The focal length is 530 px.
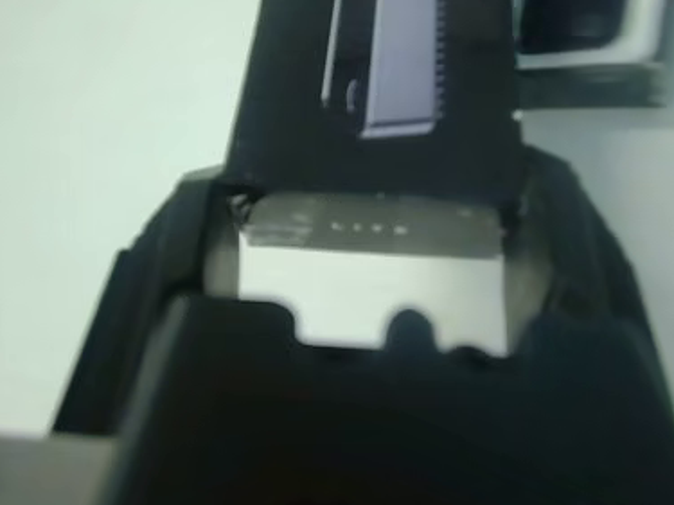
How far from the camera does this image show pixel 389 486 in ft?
0.148

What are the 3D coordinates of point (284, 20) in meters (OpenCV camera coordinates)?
(-0.011, -0.047, 0.105)

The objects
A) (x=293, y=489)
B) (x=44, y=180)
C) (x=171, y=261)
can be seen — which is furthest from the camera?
(x=44, y=180)

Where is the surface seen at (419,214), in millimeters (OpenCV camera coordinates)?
(14, -7, 91)

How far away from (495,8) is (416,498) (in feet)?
0.308

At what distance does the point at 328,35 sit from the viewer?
10.3 cm

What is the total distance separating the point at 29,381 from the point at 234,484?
245 millimetres

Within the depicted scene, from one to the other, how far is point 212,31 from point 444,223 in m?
0.193

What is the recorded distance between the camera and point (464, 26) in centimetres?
10.1

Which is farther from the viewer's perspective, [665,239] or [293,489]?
[665,239]

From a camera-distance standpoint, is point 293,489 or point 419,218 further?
point 419,218

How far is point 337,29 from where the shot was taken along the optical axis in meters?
0.103

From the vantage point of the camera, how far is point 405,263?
160mm

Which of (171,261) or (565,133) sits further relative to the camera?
(565,133)

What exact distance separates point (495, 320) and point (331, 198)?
72 millimetres

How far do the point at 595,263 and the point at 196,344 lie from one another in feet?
0.180

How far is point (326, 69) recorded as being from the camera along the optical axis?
100 mm

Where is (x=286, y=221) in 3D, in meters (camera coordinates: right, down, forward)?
(-0.009, -0.006, 0.099)

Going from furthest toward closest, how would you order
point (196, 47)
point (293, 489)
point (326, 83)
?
point (196, 47)
point (326, 83)
point (293, 489)

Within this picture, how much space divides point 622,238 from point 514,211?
0.057 metres

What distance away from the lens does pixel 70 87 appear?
0.982 feet

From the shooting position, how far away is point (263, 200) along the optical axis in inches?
3.68

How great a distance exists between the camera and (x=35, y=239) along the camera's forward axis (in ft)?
0.917
